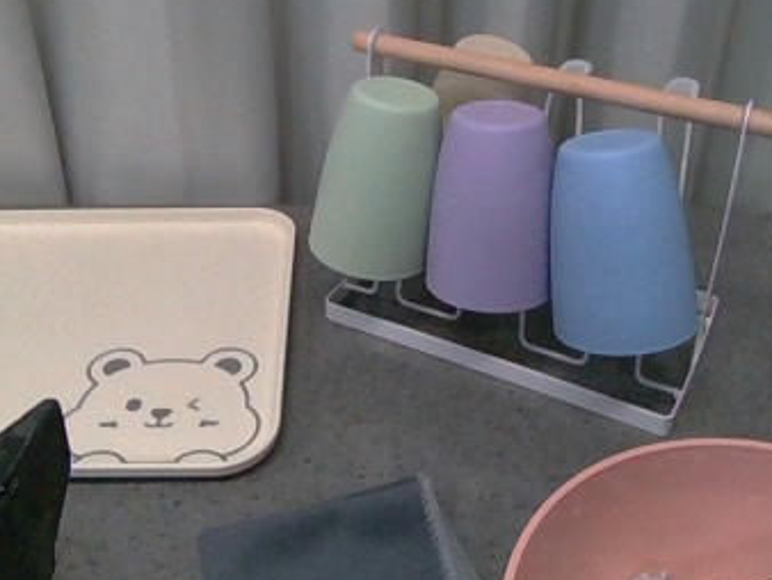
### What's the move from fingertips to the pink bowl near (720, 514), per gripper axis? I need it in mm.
150mm right / 233mm down / 196mm forward.

